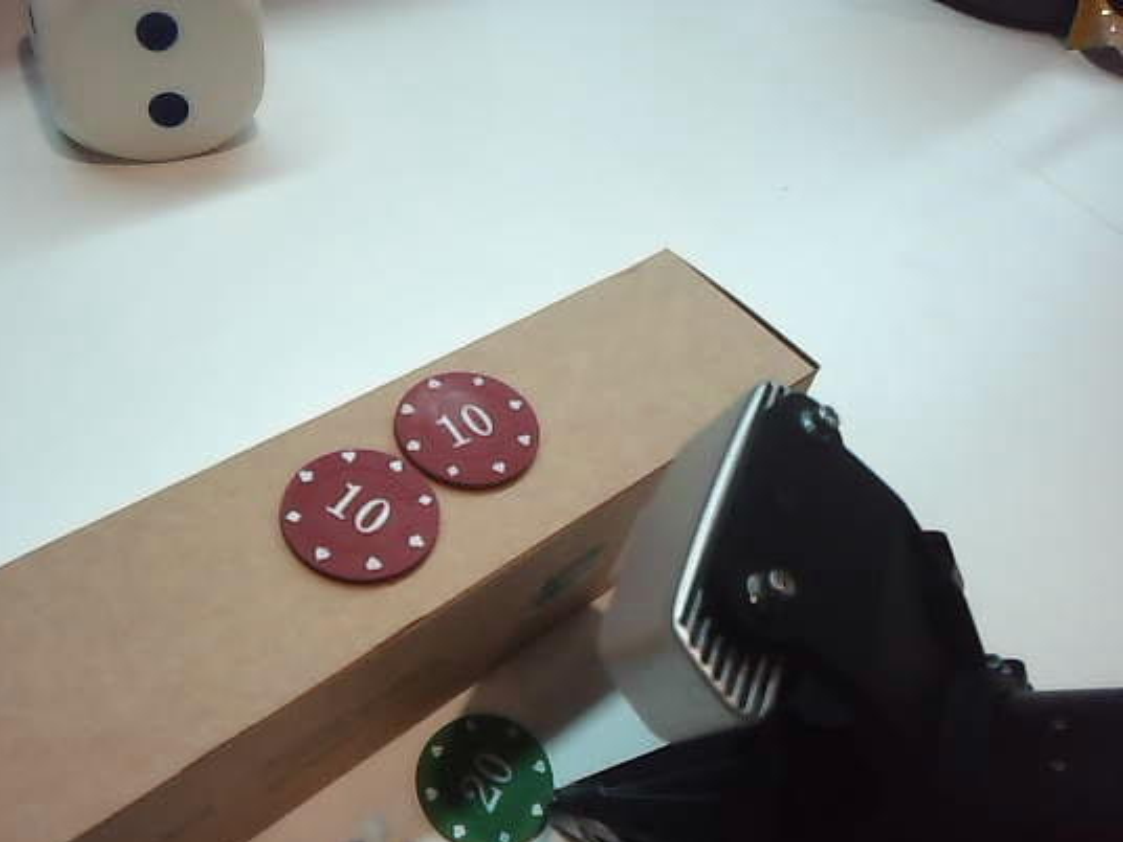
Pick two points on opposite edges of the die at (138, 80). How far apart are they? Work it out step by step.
Actual size ~ 8.2 cm
Opposite edges: (42, 80), (262, 80)
Size in the image = 262 - 42 = 220 px
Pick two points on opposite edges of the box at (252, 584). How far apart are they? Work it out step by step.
Actual size ~ 8.7 cm
Opposite edges: (200, 474), (342, 771)
Size in the image = sqrt((342 - 200)**2 + (771 - 474)**2) = 329 px
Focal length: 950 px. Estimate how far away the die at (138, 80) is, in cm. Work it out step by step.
Distance from the camera = focal length * actual size / size in the image = 950 * 8.2 / 220 = 35.4 cm
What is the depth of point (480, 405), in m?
0.254
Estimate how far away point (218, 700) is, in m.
0.201
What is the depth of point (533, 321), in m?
0.280
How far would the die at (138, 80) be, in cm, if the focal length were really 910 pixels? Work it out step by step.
Distance from the camera = focal length * actual size / size in the image = 910 * 8.2 / 220 = 33.9 cm
